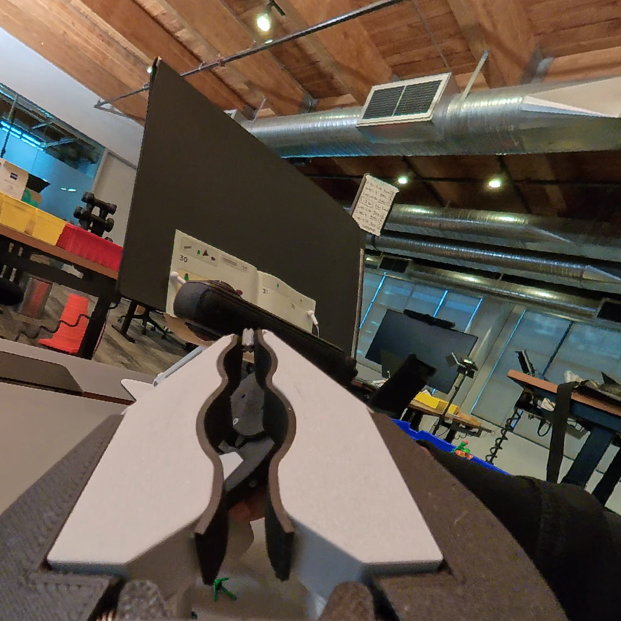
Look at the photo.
From the camera, the spot at (614,174) is more distant than the black divider near (240,194) by 150.7 in.
From the camera, the instruction booklet near (203,257) is more distant than the dark sleeve near (608,547) by 9.3 in.
From the camera, the spot at (84,379) is more distant than the spot at (317,370) by 16.2 in.
From the camera, the spot at (103,226) is more distant than the spot at (255,340) by 73.5 in.
